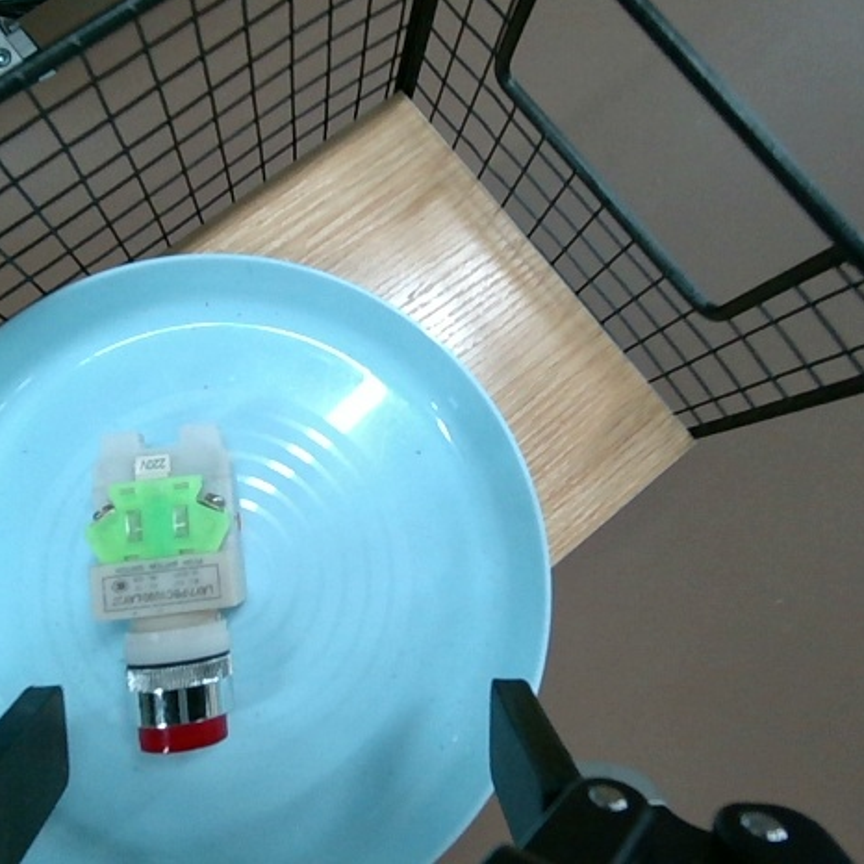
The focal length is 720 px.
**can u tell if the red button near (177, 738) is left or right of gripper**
In this image, the red button near (177, 738) sits on the gripper's left.

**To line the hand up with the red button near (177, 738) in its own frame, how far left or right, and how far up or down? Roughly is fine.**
The in-plane displacement from the gripper axis to the red button near (177, 738) amounts to 3 centimeters left and 2 centimeters down.

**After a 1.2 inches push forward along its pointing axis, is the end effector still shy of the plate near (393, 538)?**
yes

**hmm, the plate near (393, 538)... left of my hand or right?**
To reach the plate near (393, 538), the hand has to go right.

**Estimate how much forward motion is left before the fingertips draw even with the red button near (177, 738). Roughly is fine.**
Along where the gripper points, the separation between its tips and the red button near (177, 738) is 2 centimeters.

